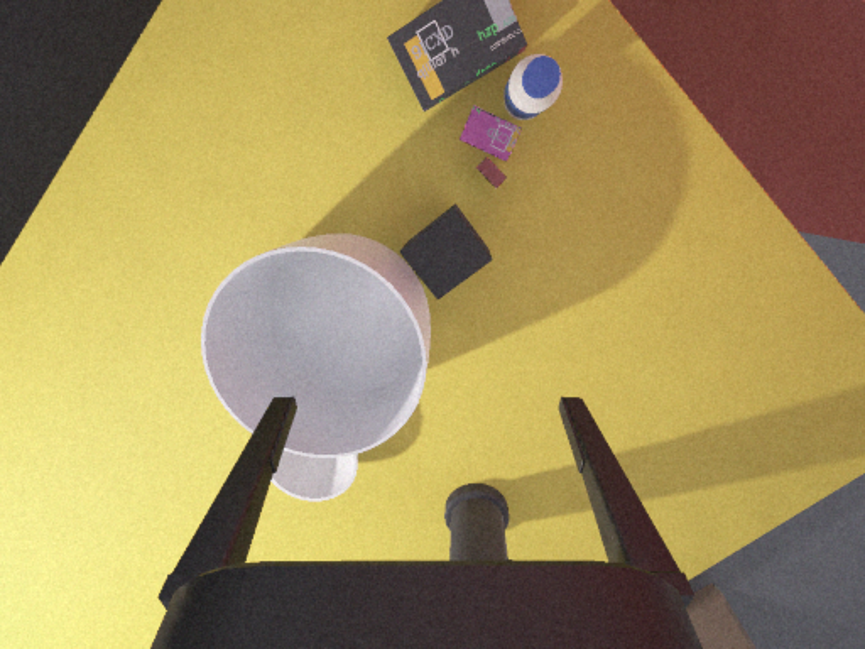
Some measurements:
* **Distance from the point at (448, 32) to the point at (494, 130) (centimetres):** 10 centimeters
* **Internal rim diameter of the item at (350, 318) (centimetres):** 21 centimeters
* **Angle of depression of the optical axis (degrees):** 71°
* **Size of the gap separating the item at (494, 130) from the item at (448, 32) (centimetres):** 2 centimeters
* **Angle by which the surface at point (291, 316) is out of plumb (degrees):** 90°
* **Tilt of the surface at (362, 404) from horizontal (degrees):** 86°
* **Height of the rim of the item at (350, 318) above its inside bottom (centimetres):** 13 centimeters
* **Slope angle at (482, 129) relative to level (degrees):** 0°
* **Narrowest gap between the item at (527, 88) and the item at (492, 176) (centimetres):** 5 centimeters
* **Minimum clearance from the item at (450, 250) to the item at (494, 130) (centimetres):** 6 centimeters
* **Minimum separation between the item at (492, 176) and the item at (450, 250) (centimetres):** 4 centimeters
